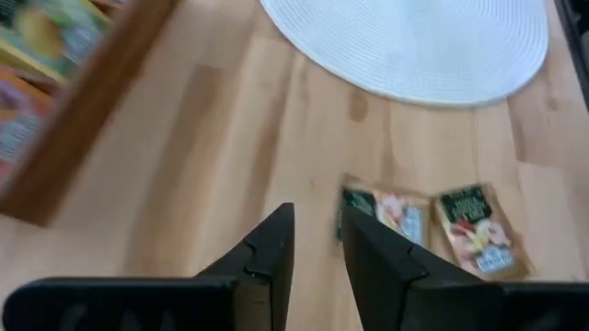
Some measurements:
Operator: Depth estimate for the spot at pixel (90, 270), please. Answer in inches.
Robot: I'd estimate 7.5 inches.
Operator: From the camera, how far is the spot at pixel (258, 246)? Answer in inches.
Robot: The depth is 2.8 inches.
Operator: distance camera the spot at pixel (127, 233)
Answer in inches.
Robot: Around 8.0 inches.
Operator: Compute the norm of the vector from the spot at pixel (35, 108) to the spot at pixel (500, 146). Answer in inches.
Robot: Around 14.6 inches, point to point.
Operator: Please give distance of the spot at pixel (127, 233) from the spot at pixel (43, 221). Answer in inches.
Robot: Close to 2.0 inches.
Operator: Which has more distance from the camera: the spot at pixel (500, 146) or the spot at pixel (43, 221)?
Robot: Looks like the spot at pixel (500, 146).
Operator: need distance the spot at pixel (90, 270) to the spot at pixel (76, 52)
Answer in inches.
Robot: Around 5.8 inches.
